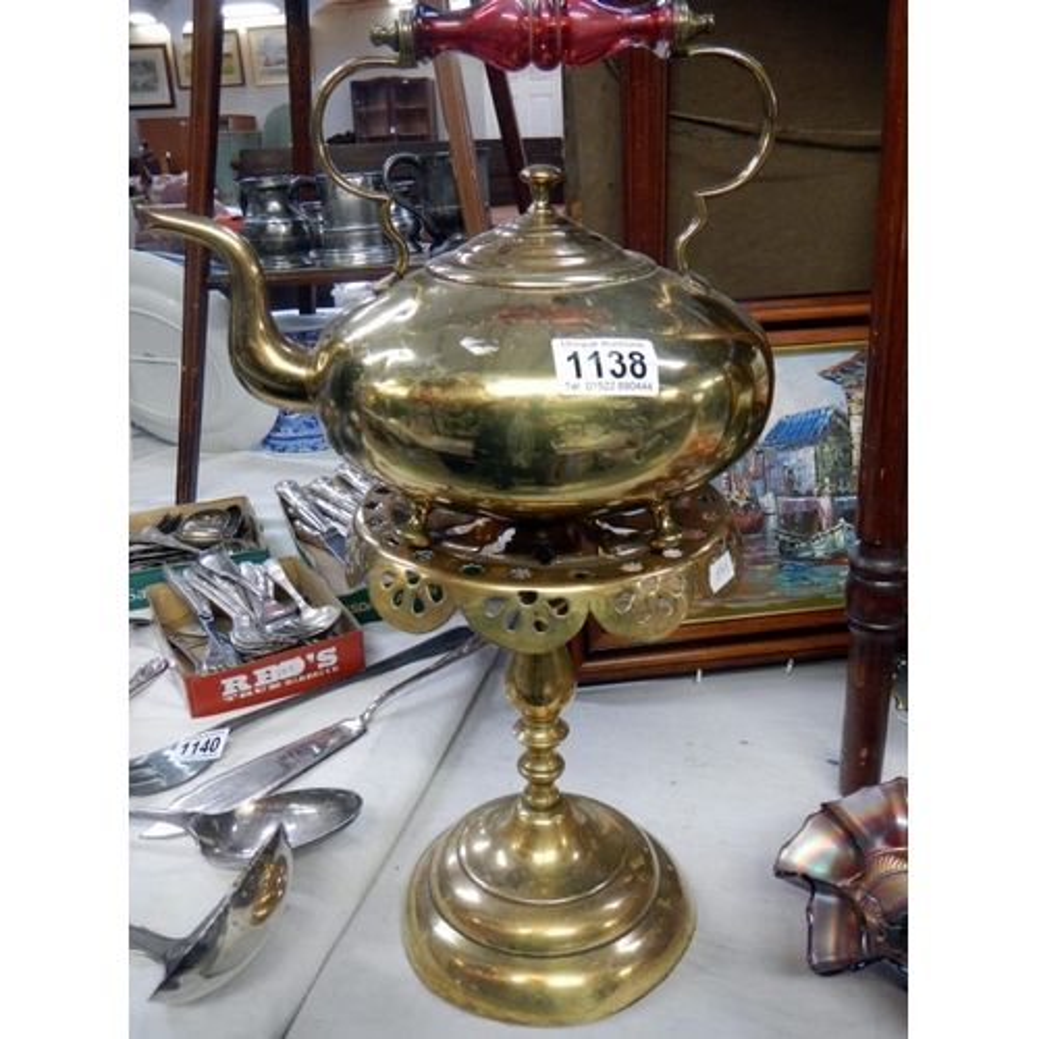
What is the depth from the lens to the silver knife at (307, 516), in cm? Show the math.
Opposite edges: (275, 487), (347, 553)
Real size across the view ≈ 11.9 cm
Apparent size = √((347 - 275)² + (553 - 487)²) = 98 px
Focal length ≈ 970 px
Depth = focal length · real size / apparent size = 970 · 11.9 / 98 = 117.8 cm
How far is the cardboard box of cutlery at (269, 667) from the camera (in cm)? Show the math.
Opposite edges: (175, 673), (359, 626)
Real size across the view ≈ 18.2 cm
Apparent size = √((359 - 175)² + (673 - 626)²) = 190 px
Depth = focal length · real size / apparent size = 970 · 18.2 / 190 = 92.9 cm
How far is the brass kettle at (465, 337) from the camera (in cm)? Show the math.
Opposite edges: (228, 352), (772, 352)
Real size across the view ≈ 27.2 cm
Apparent size = 772 - 228 = 544 px
Depth = focal length · real size / apparent size = 970 · 27.2 / 544 = 48.5 cm
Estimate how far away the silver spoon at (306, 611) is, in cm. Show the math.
Opposite edges: (262, 566), (336, 623)
Real size across the view ≈ 9.4 cm
Apparent size = √((336 - 262)² + (623 - 566)²) = 93 px
Depth = focal length · real size / apparent size = 970 · 9.4 / 93 = 98.0 cm
